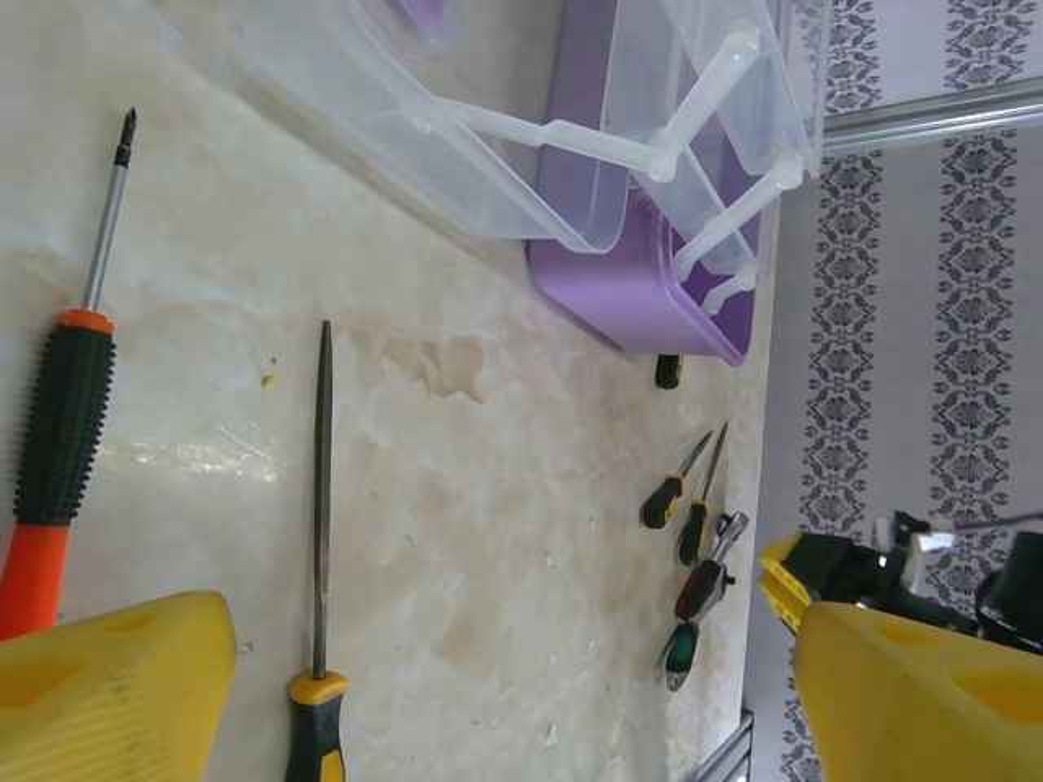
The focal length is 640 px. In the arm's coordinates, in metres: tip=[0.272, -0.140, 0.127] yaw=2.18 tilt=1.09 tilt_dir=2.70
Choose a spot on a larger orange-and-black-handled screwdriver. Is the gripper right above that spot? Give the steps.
Larger orange-and-black-handled screwdriver: pixel (70, 391)
Going straight down, the gripper lands at: (111, 537)
Error right in the picture ≈ -0.013 m
Error up in the picture ≈ 0.035 m
Picture right, in the arm's axes = (cos(yaw), sin(yaw)) = (cos(2.18), sin(2.18)) = (-0.572, 0.820)
Picture up, in the arm's axes = (-sin(yaw), cos(yaw)) = (-0.820, -0.572)
Move = error right × picture right + error up × picture up = -0.013 × (-0.572, 0.820) + 0.035 × (-0.820, -0.572) = (-0.021, -0.031) m
New position = tip + move = (0.272, -0.140) + (-0.021, -0.031) = (0.251, -0.171) m
Length of the move = √((-0.021)² + (-0.031)²) = 0.037 m
Lined up (within 0.02 m)? 0.037 ≥ 0.02, so no
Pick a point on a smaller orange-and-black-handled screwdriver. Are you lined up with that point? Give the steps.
Smaller orange-and-black-handled screwdriver: pixel (660, 504)
Going straight down, the gripper lands at: (111, 537)
Error right in the picture ≈ 0.350 m
Error up in the picture ≈ -0.038 m, after correcting for the viewing angle (in raw pixels, the point is above the landing spot)
Picture right, in the arm's axes = (cos(yaw), sin(yaw)) = (cos(2.18), sin(2.18)) = (-0.572, 0.820)
Picture up, in the arm's axes = (-sin(yaw), cos(yaw)) = (-0.820, -0.572)
Move = error right × picture right + error up × picture up = 0.350 × (-0.572, 0.820) + (-0.038) × (-0.820, -0.572) = (-0.169, 0.309) m
New position = tip + move = (0.272, -0.140) + (-0.169, 0.309) = (0.103, 0.169) m
Length of the move = √((-0.169)² + 0.309²) = 0.352 m
Lined up (within 0.02 m)? 0.352 ≥ 0.02, so no
